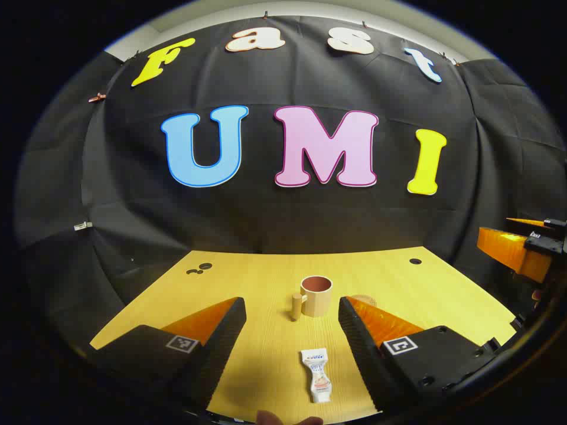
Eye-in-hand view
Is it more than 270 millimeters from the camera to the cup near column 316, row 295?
Yes.
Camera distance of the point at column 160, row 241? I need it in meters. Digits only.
0.714
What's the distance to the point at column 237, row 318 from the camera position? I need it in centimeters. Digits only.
12.1
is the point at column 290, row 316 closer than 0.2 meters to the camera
No.
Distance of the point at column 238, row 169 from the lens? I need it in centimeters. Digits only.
61.9
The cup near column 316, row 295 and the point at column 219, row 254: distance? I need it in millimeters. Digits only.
527
